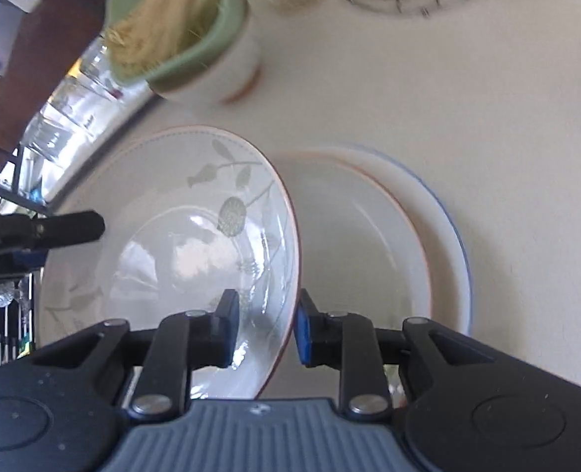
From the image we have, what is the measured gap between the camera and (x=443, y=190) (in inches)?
8.46

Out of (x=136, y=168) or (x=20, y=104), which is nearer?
(x=136, y=168)

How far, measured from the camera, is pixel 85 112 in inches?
16.97

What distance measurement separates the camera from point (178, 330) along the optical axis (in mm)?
84

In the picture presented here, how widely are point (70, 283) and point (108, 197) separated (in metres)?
0.057

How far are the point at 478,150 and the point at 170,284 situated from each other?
0.202 metres

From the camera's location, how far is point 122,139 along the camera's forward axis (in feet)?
1.351

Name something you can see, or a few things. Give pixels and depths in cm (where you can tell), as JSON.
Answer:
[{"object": "blue-rimmed plate", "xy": [450, 240]}, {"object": "orange-rimmed plate", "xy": [360, 250], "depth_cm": 21.5}]

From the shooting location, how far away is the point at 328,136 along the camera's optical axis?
10.57 inches

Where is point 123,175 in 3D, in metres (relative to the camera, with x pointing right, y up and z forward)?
(-0.094, 0.033, 0.189)

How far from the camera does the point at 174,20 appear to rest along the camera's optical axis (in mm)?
235

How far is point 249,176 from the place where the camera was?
16.2cm

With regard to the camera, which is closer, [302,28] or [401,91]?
[401,91]

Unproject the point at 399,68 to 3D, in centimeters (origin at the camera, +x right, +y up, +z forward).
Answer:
(8.6, 12.8, 25.5)

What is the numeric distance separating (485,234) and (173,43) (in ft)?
0.871

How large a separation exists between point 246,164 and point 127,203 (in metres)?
0.080

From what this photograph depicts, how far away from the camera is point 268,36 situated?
33.9cm

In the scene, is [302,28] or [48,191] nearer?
[302,28]
